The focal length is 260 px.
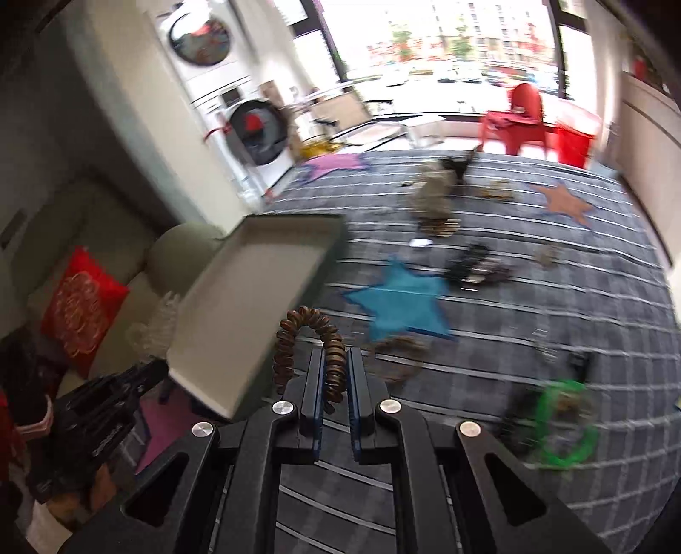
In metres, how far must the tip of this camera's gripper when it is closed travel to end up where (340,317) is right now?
0.161

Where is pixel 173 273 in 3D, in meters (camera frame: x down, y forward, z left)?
(-0.046, 0.607, 0.426)

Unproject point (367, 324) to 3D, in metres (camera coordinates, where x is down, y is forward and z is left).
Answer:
(0.035, 0.274, -0.036)

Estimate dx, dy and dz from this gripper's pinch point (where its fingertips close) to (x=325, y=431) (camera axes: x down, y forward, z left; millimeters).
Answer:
(92, 87, 8)

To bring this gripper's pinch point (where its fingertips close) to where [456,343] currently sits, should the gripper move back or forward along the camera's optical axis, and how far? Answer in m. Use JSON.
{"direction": "forward", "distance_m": 0.099}

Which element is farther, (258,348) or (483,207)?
(483,207)

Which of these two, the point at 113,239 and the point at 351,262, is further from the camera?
the point at 113,239

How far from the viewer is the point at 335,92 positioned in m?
1.464

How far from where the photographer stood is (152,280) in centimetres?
70.0

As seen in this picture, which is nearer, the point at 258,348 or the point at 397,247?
the point at 258,348

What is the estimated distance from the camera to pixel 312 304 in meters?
0.300

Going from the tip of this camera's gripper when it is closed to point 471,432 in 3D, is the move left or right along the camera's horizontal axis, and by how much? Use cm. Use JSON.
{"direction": "right", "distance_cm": 3.7}

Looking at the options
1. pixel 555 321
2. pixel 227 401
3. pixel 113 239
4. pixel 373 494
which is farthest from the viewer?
pixel 113 239

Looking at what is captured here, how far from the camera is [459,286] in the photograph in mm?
264

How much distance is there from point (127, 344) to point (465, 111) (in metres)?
2.432

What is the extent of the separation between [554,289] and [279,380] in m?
0.294

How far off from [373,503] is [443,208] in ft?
1.150

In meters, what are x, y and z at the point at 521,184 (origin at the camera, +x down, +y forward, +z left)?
(-0.183, 0.335, -0.322)

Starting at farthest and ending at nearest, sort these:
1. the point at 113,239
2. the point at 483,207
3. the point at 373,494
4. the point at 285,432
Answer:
1. the point at 113,239
2. the point at 483,207
3. the point at 373,494
4. the point at 285,432

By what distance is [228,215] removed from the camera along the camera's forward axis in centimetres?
119.9

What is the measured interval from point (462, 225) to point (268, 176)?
176.6 cm

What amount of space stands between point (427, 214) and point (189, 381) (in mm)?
393

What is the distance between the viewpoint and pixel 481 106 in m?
1.403

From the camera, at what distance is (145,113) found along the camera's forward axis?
0.661 metres

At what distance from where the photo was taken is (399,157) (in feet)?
1.605

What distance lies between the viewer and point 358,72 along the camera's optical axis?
1550 mm

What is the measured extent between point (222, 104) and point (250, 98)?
26.8cm
